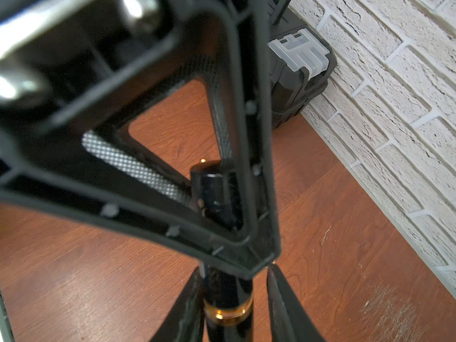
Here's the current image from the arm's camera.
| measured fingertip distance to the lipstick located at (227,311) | 0.023 m |
